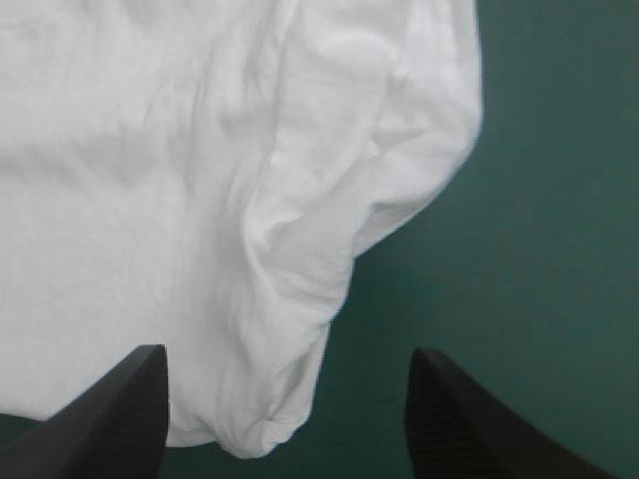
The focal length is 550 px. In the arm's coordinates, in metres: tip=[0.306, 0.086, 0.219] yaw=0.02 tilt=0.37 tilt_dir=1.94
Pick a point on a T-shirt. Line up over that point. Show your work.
T-shirt: at (305, 269)
Spot straight below the gripper: (319, 307)
Offset right in the picture ≈ -0.007 m
Offset up in the picture ≈ 0.017 m
Picture right, in the arm's axes = (cos(yaw), sin(yaw)) = (cos(0.02), sin(0.02)) = (1.000, 0.020)
Picture up, in the arm's axes = (-sin(yaw), cos(yaw)) = (-0.020, 1.000)
Move = offset right × picture right + offset up × picture up = -0.007 × (1.000, 0.020) + 0.017 × (-0.020, 1.000) = (-0.007, 0.017) m
New position = tip + move = (0.306, 0.086) + (-0.007, 0.017) = (0.299, 0.103) m
Distance to move = √((-0.007)² + 0.017²) = 0.018 m
Lined up before the move (within 0.02 m)? 0.018 < 0.02, so yes
